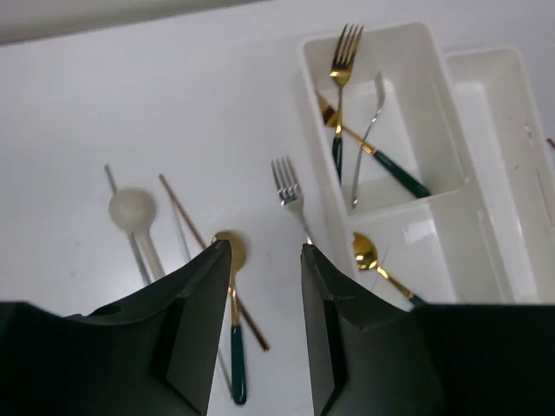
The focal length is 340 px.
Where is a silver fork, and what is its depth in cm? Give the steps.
Pixel: (290, 192)
Edge pixels: (282, 204), (303, 198)
Size in the image = √((303 - 282)² + (204 - 198)²) = 22 px
Actual size ≈ 2.5 cm
Distance from the camera = focal length · actual size / size in the image = 340 · 2.5 / 22 = 38.6 cm
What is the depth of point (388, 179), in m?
0.401
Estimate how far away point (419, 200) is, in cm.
39.4
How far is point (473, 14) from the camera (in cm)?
44.1
